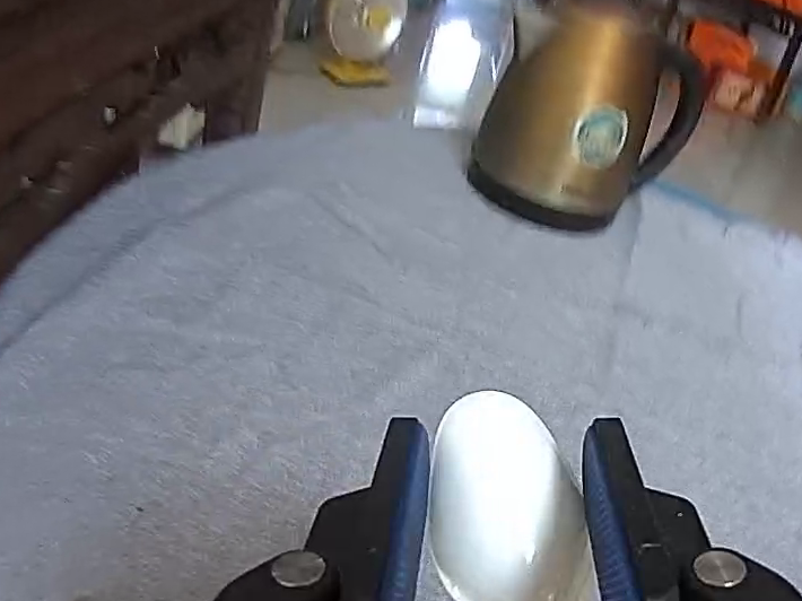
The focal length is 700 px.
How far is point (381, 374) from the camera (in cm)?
41.7
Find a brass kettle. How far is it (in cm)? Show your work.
Location: (564, 131)
Opposite edges: (511, 211), (655, 31)
Size in pixels = √((655 − 511)² + (211 − 31)²) = 231 px
Real size ≈ 21.3 cm
Depth = focal length × real size / size in pixels = 700 × 21.3 / 231 = 64.5 cm
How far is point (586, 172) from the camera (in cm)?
61.4
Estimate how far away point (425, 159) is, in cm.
69.4
